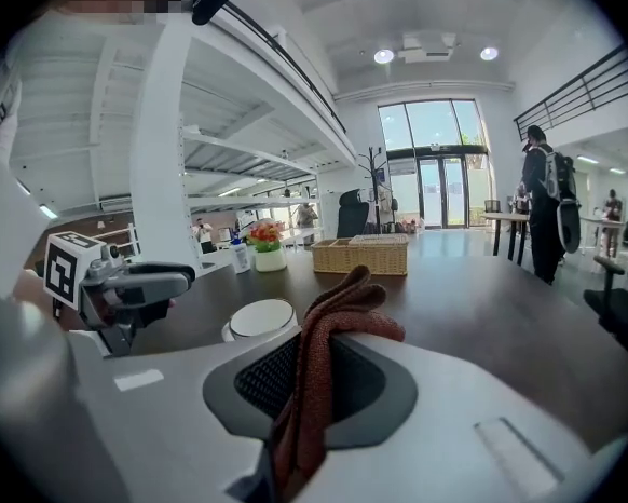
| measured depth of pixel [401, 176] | 181.3 inches |
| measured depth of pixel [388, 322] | 4.0 inches |
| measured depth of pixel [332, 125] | 110.9 inches |
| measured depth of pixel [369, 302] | 4.1 inches |
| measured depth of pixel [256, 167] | 66.9 inches |
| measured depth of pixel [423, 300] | 12.1 inches |
